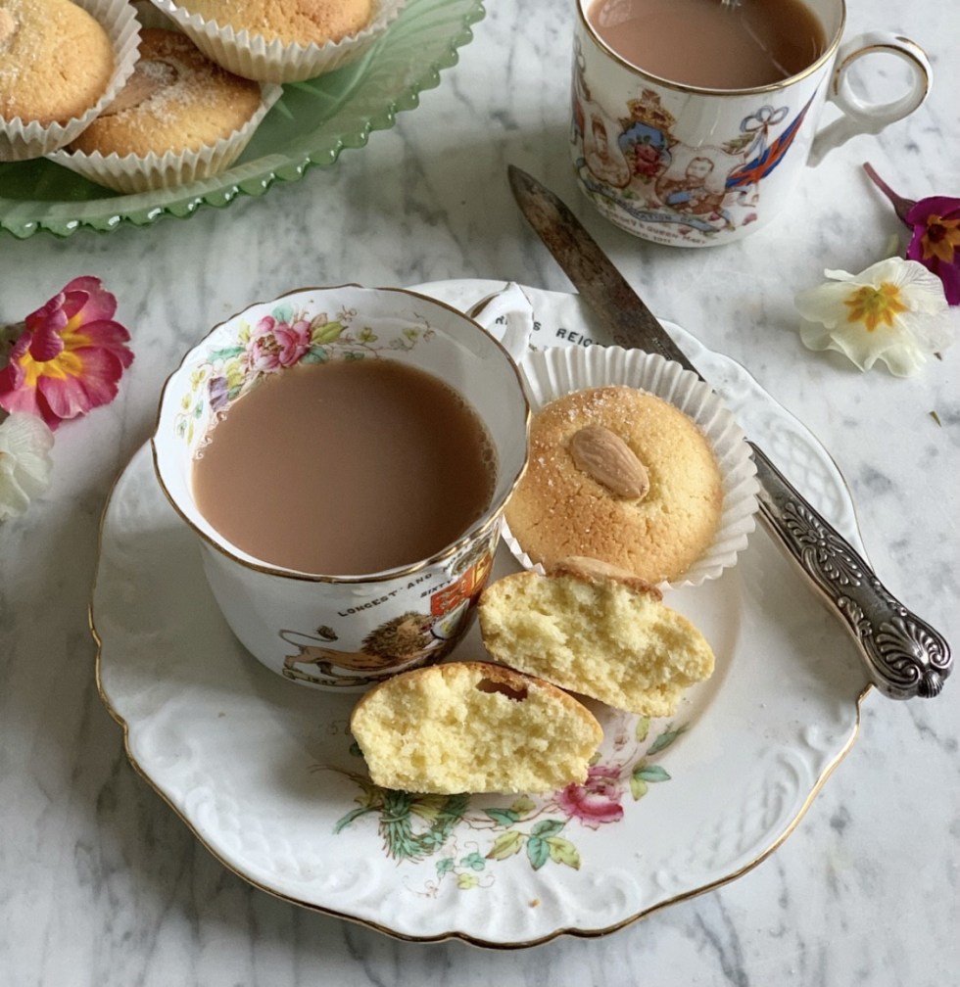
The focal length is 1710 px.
the white paper cupcake case at pixel x=680, y=394 aperture needed (cm): 6.6
the white saucer width across (cm): 15.5
the teacup at pixel x=361, y=601 breadth (cm): 8.7
viewer distance to the teacup at pixel x=361, y=601 (cm): 34.7
the white saucer depth (from camera) (cm): 35.5
the white paper cupcake case at pixel x=680, y=394 ↔ the teacup at pixel x=361, y=601 distance (cm): 11.2
